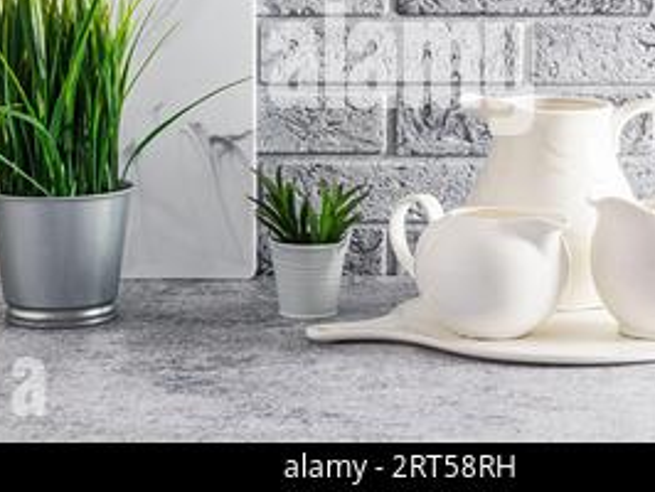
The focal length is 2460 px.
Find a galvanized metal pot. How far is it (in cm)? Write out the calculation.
Location: (60, 257)
Edges: (60, 198), (60, 325)
Span in pixels = 325 - 198 = 127 px
Real span ~ 9.7 cm
Distance = focal length * real span / span in pixels = 2460 * 9.7 / 127 = 187.9 cm
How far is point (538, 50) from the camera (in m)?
2.06
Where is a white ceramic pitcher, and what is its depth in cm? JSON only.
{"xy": [567, 166], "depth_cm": 185.9}
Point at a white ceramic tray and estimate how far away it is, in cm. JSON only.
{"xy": [538, 348], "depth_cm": 178.2}
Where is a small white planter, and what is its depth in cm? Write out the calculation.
Location: (309, 279)
Edges: (306, 318), (309, 247)
Span in pixels = sqrt((309 - 306)**2 + (318 - 247)**2) = 71 px
Real span ~ 5.5 cm
Distance = focal length * real span / span in pixels = 2460 * 5.5 / 71 = 190.6 cm
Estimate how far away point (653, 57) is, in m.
2.07
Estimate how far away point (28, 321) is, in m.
1.87
